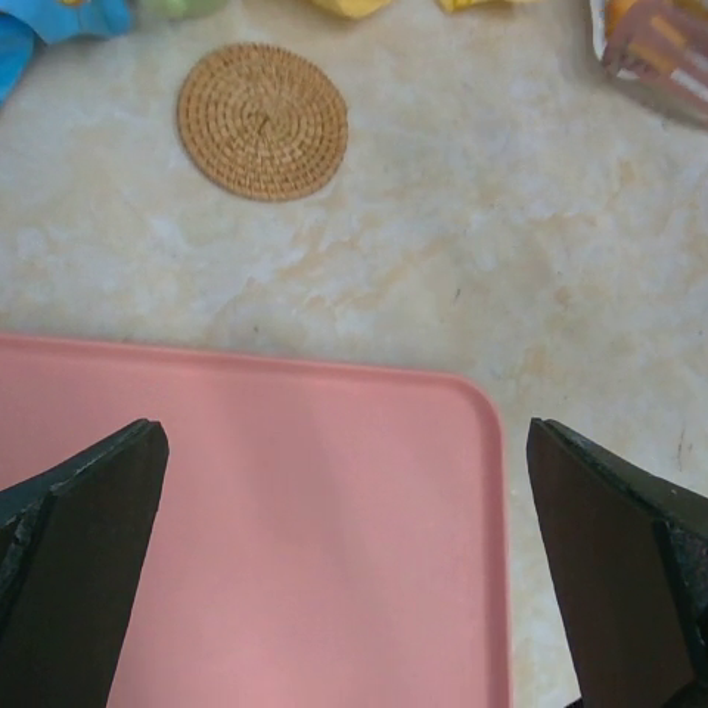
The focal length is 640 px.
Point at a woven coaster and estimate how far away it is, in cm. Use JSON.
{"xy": [261, 106], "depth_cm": 36.2}
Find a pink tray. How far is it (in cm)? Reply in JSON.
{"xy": [322, 593], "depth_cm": 31.3}
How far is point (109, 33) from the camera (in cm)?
33.9
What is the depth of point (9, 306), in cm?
30.6
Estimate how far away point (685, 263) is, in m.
0.43
